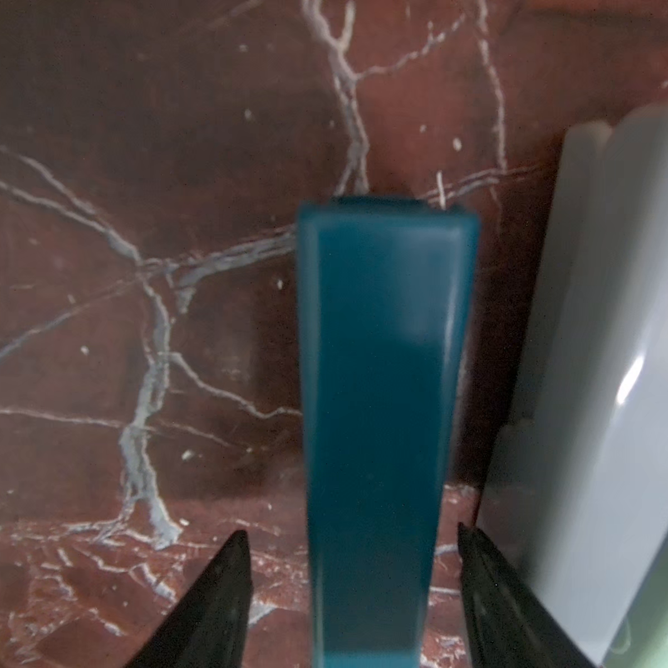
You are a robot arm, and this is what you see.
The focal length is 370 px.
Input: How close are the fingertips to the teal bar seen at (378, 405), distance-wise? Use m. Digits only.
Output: 0.049
